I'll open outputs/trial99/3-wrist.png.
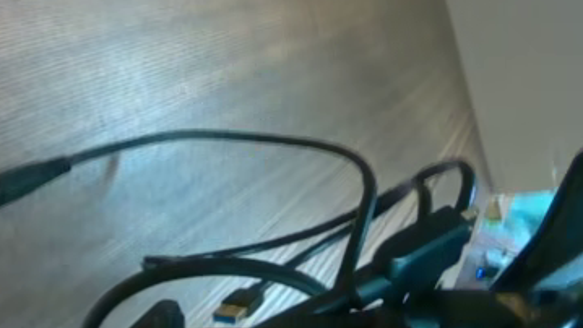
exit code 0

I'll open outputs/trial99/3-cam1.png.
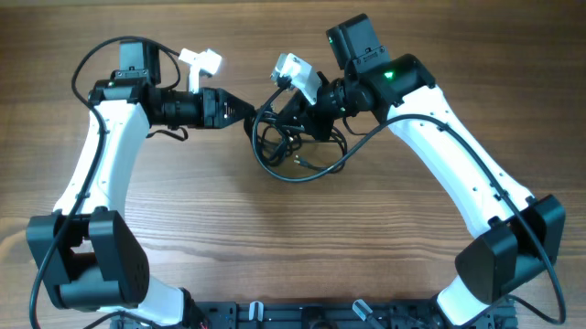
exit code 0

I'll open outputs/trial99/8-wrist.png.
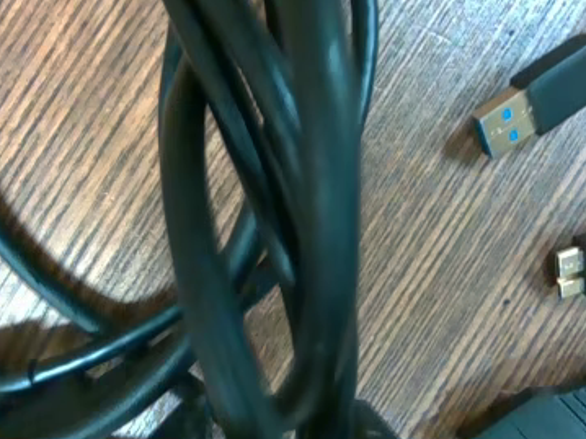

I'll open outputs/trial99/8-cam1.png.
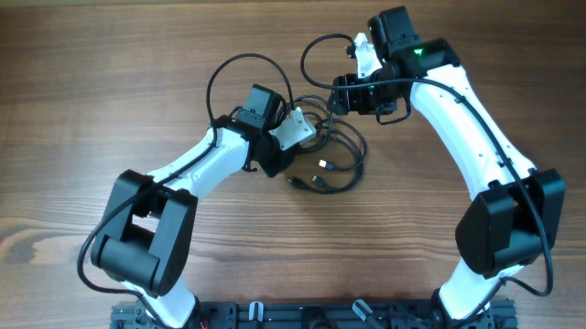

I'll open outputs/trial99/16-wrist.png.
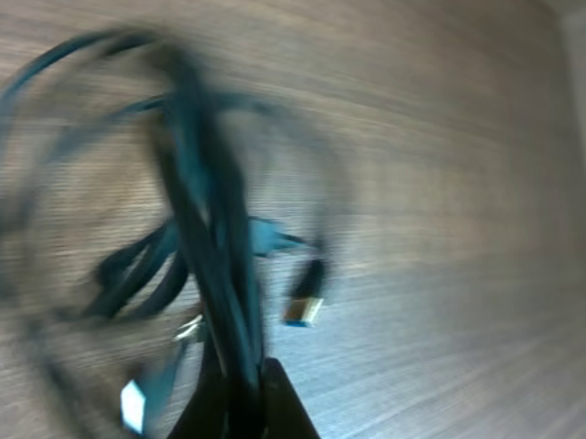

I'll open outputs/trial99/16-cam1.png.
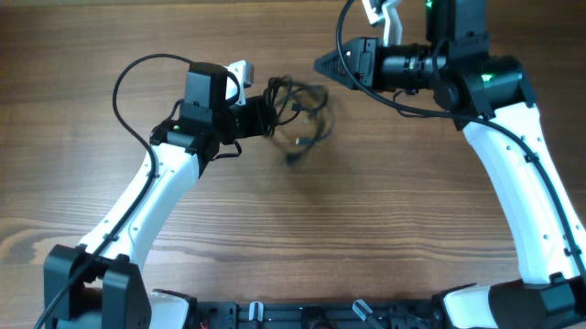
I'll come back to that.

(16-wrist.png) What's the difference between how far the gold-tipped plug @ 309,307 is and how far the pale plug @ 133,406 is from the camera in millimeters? 96 millimeters
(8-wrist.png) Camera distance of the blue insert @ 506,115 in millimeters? 123 millimeters
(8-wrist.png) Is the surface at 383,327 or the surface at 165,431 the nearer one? The surface at 165,431
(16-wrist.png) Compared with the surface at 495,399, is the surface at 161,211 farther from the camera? No
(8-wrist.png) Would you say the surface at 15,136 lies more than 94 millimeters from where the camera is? Yes
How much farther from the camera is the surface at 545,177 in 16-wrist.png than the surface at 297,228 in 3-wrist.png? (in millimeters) 201 millimeters
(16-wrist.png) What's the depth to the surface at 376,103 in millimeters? 415 millimeters
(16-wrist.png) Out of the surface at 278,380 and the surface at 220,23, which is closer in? The surface at 278,380
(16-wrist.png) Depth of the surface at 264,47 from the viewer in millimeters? 330 millimeters
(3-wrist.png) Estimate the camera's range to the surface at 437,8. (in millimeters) 856 millimeters
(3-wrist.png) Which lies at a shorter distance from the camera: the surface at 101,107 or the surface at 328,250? The surface at 101,107
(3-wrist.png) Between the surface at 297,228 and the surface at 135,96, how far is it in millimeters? 194 millimeters
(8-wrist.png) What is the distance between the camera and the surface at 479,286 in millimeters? 129 millimeters
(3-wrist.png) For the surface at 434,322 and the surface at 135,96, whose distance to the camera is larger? The surface at 135,96
